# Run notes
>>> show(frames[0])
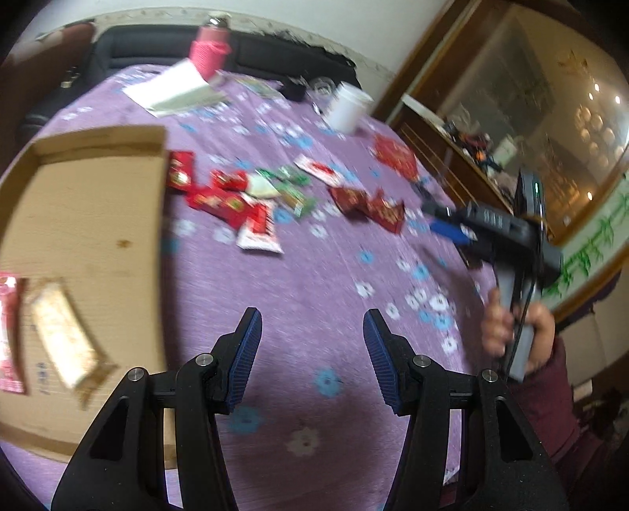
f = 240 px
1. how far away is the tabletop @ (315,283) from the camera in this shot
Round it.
0.22 meters.
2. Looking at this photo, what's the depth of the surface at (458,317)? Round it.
0.29 meters.
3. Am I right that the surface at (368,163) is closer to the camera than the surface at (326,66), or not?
Yes.
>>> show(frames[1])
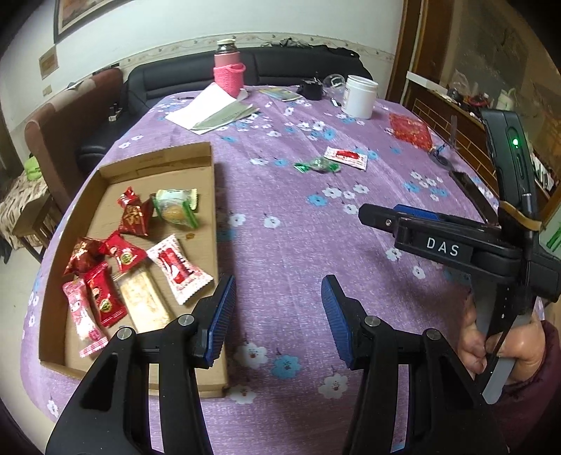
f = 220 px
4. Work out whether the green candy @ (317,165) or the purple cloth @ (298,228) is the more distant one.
The green candy.
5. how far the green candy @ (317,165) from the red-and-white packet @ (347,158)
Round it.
0.07 meters.
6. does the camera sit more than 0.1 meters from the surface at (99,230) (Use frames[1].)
Yes.
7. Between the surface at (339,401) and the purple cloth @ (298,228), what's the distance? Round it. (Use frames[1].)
0.19 meters.
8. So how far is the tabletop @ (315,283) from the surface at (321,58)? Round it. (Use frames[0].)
1.62 meters.
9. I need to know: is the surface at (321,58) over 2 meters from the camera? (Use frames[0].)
No.
